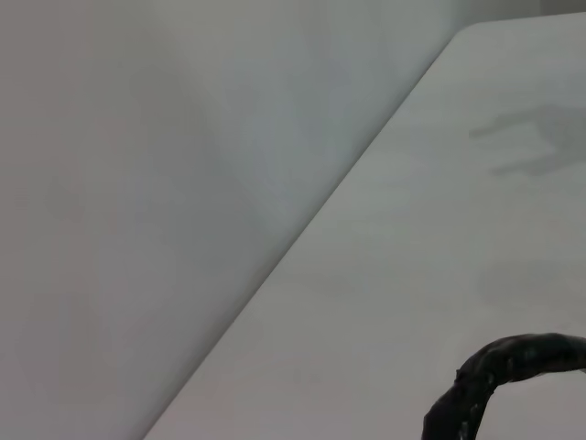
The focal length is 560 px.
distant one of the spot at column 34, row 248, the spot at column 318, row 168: the spot at column 318, row 168
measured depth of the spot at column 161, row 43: 40.9 centimeters
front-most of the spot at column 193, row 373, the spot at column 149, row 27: the spot at column 149, row 27
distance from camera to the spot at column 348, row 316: 44.9 centimeters
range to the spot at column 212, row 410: 43.0 centimeters
